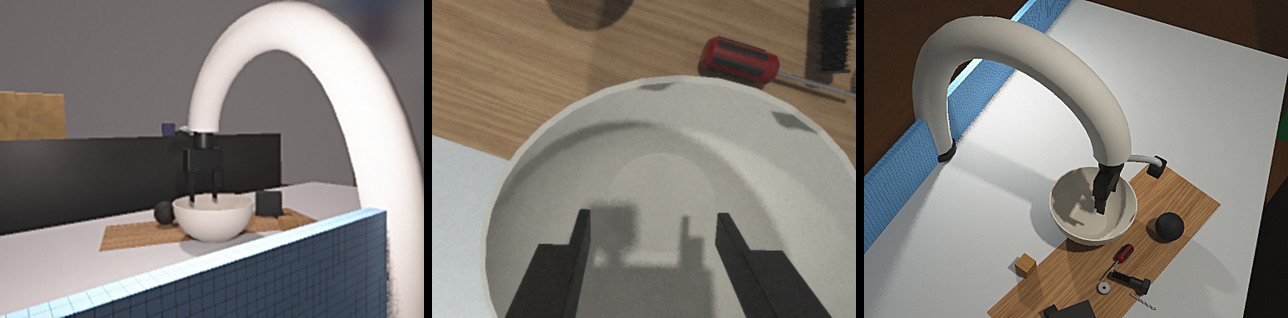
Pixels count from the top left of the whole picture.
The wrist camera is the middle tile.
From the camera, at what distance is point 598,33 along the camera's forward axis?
8.65 inches

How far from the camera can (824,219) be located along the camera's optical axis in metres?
0.202

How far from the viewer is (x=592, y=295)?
244 millimetres

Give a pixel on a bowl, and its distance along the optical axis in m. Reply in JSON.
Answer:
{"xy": [672, 203], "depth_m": 0.253}

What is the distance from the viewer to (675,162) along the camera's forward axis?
9.62 inches

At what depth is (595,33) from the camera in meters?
0.220

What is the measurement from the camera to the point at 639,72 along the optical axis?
22.9cm

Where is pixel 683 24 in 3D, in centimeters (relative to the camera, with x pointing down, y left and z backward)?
(-9.2, -2.6, -22.0)

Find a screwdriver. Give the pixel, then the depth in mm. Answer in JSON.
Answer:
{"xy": [750, 64], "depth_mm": 209}

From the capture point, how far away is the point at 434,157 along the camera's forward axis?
9.54 inches

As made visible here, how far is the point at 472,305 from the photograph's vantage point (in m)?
0.280

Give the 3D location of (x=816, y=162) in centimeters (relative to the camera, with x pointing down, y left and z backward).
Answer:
(0.0, -9.0, -18.3)

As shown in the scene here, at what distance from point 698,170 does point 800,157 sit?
0.072 m
